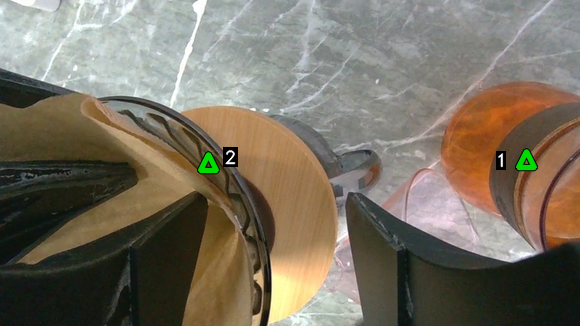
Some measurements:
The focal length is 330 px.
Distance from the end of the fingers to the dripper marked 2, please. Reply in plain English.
I estimate 5.3 centimetres.
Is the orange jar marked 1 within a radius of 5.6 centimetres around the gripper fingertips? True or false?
false
